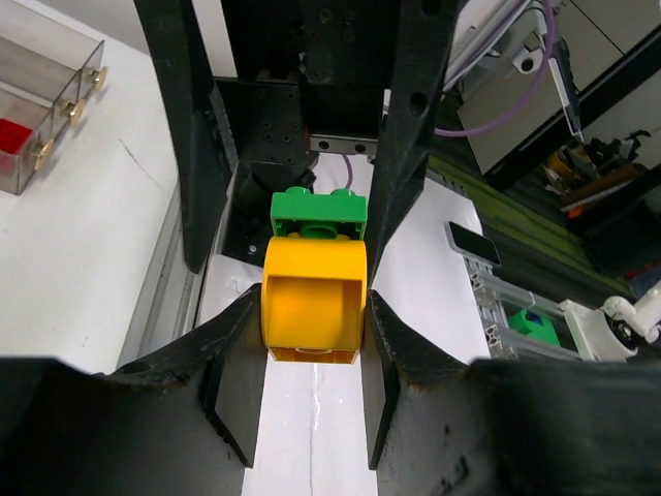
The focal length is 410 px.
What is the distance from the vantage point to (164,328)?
442mm

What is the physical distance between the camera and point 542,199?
439.6 centimetres

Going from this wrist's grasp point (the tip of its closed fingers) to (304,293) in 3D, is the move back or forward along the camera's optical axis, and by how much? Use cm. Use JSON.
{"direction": "back", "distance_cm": 2.0}

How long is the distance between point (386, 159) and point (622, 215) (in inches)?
188.76

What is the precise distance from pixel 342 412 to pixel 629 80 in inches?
145.13

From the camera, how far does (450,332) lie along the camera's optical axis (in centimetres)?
69.7

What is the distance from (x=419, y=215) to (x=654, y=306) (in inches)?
20.13

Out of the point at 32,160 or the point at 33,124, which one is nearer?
the point at 32,160

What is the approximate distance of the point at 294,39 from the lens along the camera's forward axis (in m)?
0.185

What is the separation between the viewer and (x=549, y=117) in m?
3.395

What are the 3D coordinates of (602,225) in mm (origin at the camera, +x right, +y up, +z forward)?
(2799, 268, 4130)

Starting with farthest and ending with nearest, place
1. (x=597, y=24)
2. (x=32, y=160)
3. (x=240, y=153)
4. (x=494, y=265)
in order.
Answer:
1. (x=597, y=24)
2. (x=494, y=265)
3. (x=32, y=160)
4. (x=240, y=153)

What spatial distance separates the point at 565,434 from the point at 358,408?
1.694 ft

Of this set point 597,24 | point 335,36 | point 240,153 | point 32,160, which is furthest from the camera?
point 597,24

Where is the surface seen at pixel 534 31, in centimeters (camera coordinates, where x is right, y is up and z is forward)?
(36.3, 39.2, 71.3)

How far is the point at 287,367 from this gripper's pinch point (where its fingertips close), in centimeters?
36.1

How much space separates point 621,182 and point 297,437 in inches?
184.59

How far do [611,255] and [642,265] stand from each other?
0.878 feet

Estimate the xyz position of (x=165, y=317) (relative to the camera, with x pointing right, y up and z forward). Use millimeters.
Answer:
(-183, -73, 450)

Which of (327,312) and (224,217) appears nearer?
(327,312)

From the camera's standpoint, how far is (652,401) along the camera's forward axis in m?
0.032

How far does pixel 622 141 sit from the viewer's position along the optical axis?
155.81 inches

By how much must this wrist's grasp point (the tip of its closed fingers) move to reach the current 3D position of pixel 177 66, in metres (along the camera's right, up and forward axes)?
(-0.056, 0.091, 0.012)

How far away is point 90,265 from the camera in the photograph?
0.426 metres

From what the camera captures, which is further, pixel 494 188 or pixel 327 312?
pixel 494 188

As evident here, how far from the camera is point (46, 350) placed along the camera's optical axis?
0.363 m

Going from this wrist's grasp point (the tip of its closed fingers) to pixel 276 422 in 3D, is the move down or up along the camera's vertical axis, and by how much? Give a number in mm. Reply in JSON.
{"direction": "down", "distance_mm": 169}
